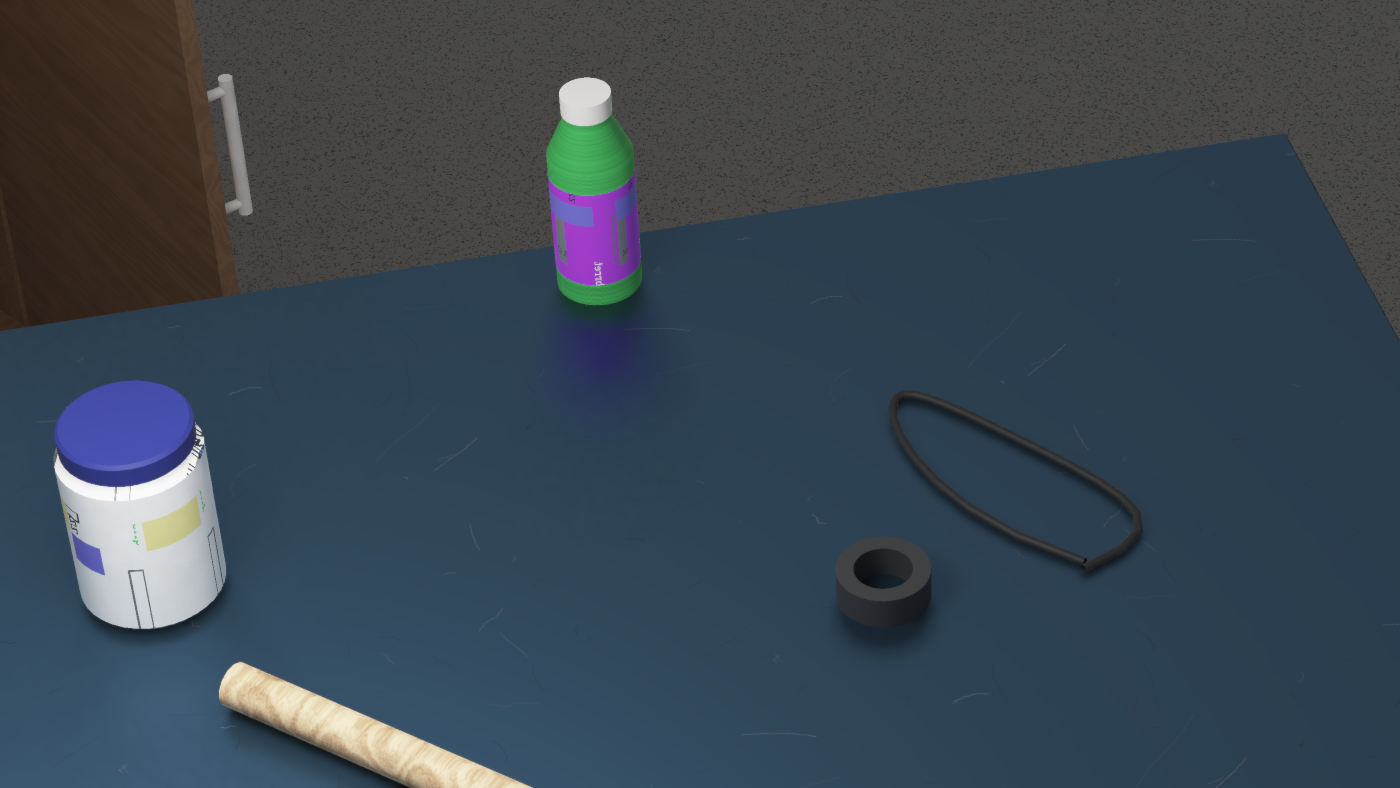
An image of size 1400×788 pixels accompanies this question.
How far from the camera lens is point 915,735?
1.902 meters

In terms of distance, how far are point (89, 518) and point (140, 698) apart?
99 mm

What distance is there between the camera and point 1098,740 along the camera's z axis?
189.3 cm

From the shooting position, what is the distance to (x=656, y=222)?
3.773 m

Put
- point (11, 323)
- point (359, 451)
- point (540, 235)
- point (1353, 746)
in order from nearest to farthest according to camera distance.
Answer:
point (1353, 746) → point (359, 451) → point (11, 323) → point (540, 235)

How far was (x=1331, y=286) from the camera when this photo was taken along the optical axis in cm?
217.2

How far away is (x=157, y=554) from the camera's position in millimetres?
1951

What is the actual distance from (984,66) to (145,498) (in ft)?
7.083

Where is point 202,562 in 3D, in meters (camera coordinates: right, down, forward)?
(-0.267, 0.090, 1.976)

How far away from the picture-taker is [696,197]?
12.477ft

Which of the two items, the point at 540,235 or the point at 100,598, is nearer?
the point at 100,598

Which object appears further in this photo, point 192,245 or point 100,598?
point 192,245

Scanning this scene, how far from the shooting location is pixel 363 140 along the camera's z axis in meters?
3.908

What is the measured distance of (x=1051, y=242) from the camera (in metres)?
2.218

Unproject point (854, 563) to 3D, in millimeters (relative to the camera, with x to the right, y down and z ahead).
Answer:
(83, 91, 1977)

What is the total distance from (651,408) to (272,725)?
32.3 cm

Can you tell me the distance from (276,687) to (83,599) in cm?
14.8

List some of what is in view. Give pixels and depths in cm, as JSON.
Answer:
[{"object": "bottle", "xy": [593, 198], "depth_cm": 214.0}]
